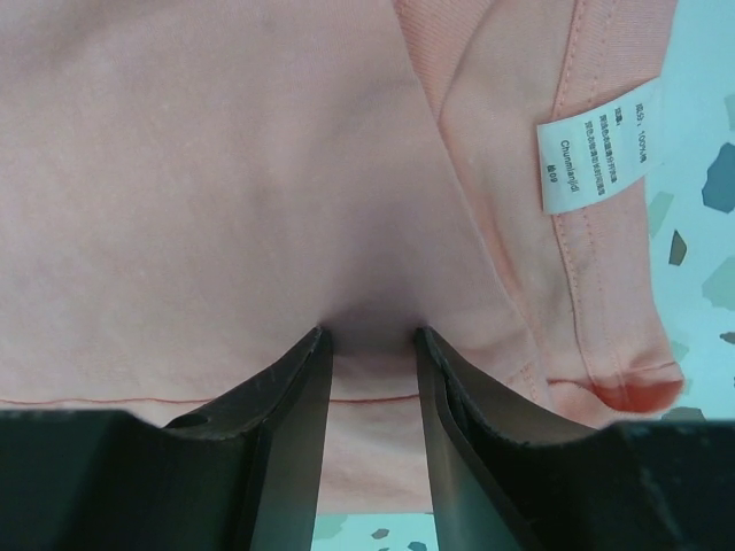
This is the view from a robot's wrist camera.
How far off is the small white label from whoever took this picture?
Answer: about 12.0 cm
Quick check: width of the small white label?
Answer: about 3.6 cm
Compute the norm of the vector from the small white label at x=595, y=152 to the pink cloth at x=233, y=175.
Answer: about 9.6 cm
